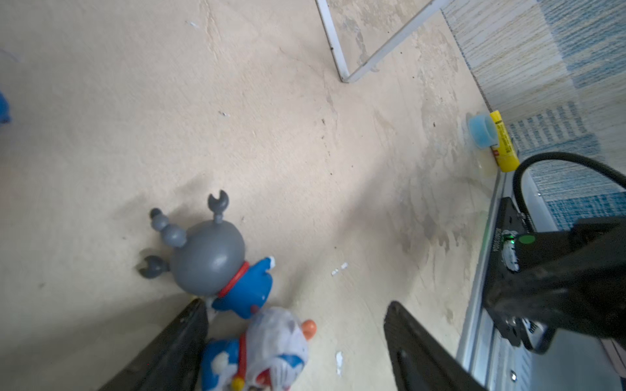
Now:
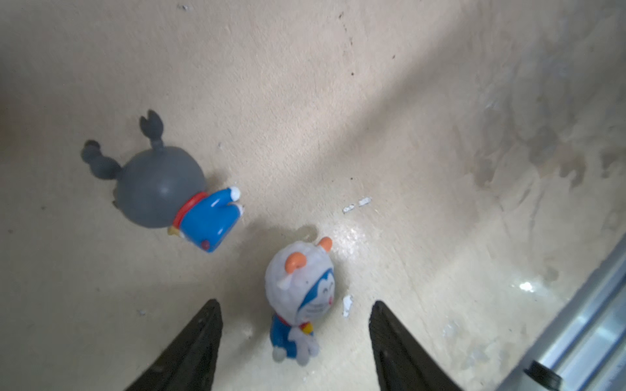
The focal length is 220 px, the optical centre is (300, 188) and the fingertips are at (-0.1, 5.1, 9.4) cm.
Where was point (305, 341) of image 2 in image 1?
out of view
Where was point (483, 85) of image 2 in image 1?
[396, 188]
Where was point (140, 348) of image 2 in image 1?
out of view
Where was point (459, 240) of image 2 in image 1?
[401, 293]
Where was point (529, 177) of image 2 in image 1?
[427, 246]
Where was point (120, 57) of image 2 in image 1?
[167, 140]
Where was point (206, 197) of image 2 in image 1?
[251, 266]
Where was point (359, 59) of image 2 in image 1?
[334, 165]
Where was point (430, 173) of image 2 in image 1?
[379, 244]
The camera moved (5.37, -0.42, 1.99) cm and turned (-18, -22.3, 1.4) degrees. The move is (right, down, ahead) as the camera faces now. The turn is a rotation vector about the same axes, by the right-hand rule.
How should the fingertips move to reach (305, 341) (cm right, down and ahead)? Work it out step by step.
Match in image 1: out of view, so can't triangulate
Estimated depth ≈ 9.3 cm
Right of the camera ≈ 0.2 cm
Down from the camera ≈ 6.1 cm
Offset = (right, down, depth) - fingertips = (0.2, 6.1, 9.3) - (-0.1, 5.1, 9.4) = (0.3, 1.0, -0.1) cm
Would closing now pinch that exact spot? yes
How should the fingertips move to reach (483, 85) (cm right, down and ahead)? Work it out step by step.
Match in image 1: (396, 188)
Lens distortion: small
With the camera's turn undone = (396, 188) rotated by (18, 22.3, -1.4) degrees = (539, 99)
Parallax in x = 539 - 483 = 56 px
Pixels from centre = 539 - 300 = 239 px
Depth = (focal length · move right - pixels from centre · move ahead) / parallax = (220 · 5.37 - 239 · 1.99) / 56 = (1181.4 - 475.61) / 56 = 705.79 / 56 = 12.6 cm
Right of the camera ≈ 10.5 cm
Down from the camera ≈ -5.6 cm
Offset = (right, down, depth) - fingertips = (10.5, -5.6, 12.6) - (-0.1, 5.1, 9.4) = (10.6, -10.7, 3.2) cm
Would closing now pinch that exact spot? no
